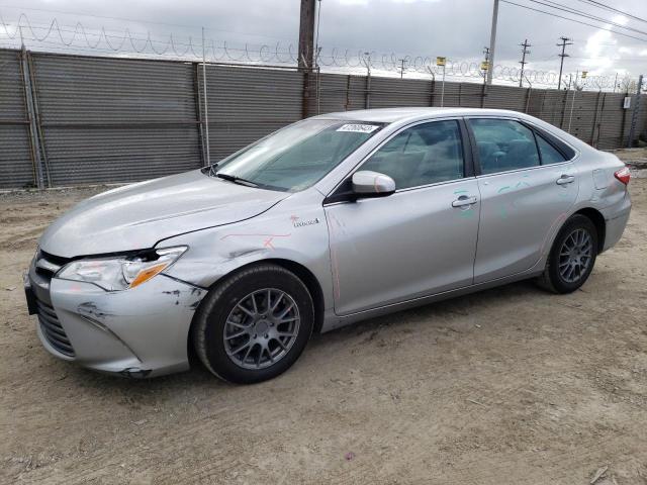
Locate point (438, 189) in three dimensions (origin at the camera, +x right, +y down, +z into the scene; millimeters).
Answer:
(795, -368, 3809)

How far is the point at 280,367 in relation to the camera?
10.8 feet

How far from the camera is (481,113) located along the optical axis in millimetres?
4262

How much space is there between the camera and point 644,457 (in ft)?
8.73

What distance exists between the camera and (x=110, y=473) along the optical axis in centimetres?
251

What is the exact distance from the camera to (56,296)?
9.33 ft

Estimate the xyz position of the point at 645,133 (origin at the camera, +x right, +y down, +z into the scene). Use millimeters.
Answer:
(13693, -4622, 23391)

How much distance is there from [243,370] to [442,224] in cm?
165

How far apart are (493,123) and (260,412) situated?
282 cm

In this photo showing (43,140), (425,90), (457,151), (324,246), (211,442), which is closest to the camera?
(211,442)

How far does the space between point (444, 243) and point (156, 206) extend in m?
1.92

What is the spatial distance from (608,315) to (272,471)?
3160mm

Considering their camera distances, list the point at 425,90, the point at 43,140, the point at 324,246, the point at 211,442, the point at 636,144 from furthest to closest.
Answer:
the point at 636,144, the point at 425,90, the point at 43,140, the point at 324,246, the point at 211,442

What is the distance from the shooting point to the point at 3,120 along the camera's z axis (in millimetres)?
8852

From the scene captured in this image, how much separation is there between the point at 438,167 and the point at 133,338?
2.33 metres

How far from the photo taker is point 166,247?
288 centimetres

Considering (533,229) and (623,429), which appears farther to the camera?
(533,229)

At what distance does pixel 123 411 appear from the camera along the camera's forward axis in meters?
2.97

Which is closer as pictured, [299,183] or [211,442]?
[211,442]

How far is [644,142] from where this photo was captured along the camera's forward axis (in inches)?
907

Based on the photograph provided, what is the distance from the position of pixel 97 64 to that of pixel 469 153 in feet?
25.8

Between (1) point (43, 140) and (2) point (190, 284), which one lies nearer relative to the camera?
(2) point (190, 284)

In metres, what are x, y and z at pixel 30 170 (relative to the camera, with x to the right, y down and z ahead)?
(-4.94, -1.22, 9.29)
